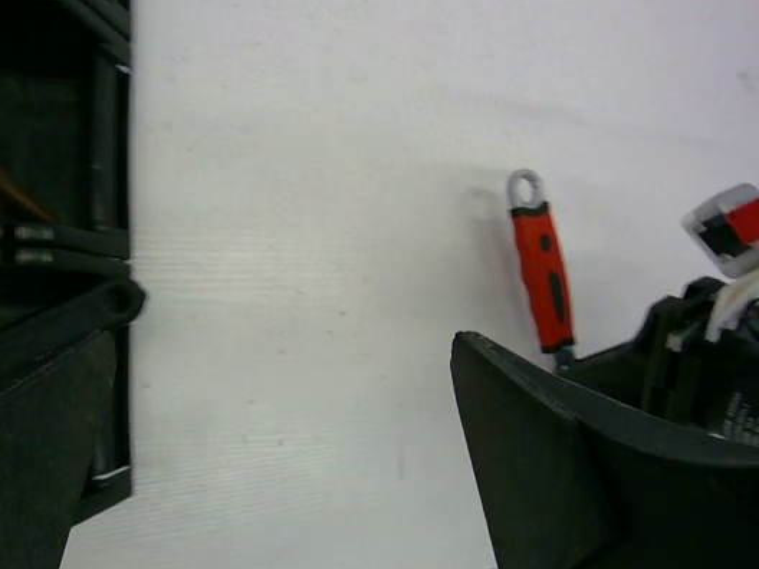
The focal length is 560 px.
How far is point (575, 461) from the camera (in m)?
0.08
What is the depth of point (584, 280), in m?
0.47
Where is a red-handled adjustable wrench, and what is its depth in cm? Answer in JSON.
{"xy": [534, 226], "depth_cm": 39.0}
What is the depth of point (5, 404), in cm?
9.6
